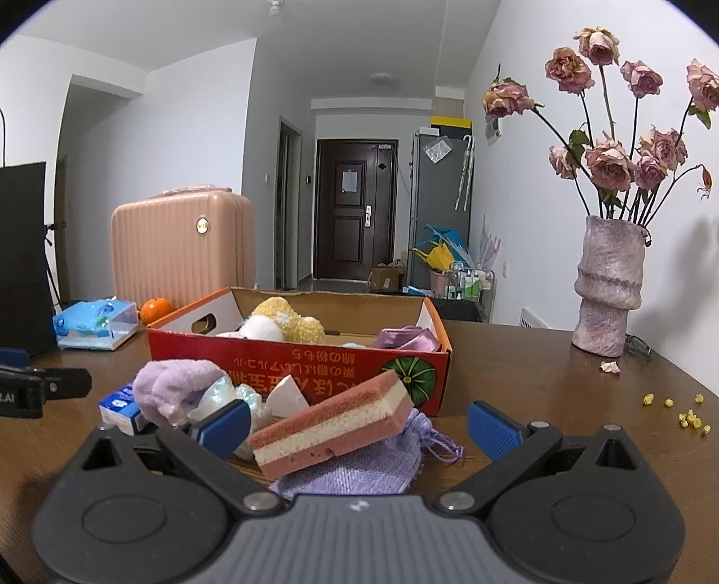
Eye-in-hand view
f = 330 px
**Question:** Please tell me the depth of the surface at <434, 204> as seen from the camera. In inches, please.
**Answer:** It's about 112.4 inches away.

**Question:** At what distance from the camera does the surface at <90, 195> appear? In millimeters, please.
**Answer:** Looks like 2678 millimeters.

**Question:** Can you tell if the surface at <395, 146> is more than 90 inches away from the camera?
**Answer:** Yes.

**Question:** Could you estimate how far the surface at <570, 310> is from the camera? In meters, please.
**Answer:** About 0.983 meters.

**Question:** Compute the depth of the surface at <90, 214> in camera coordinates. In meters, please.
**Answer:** The depth is 2.748 meters.

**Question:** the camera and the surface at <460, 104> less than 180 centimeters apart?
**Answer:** No.

